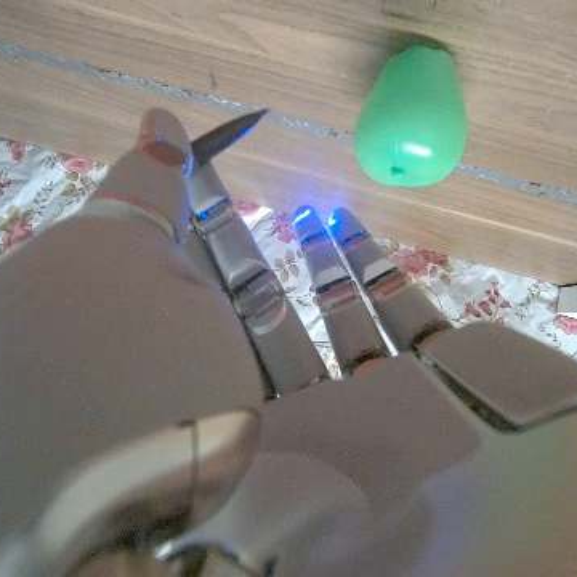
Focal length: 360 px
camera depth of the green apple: 0.205 m
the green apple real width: 0.062 m
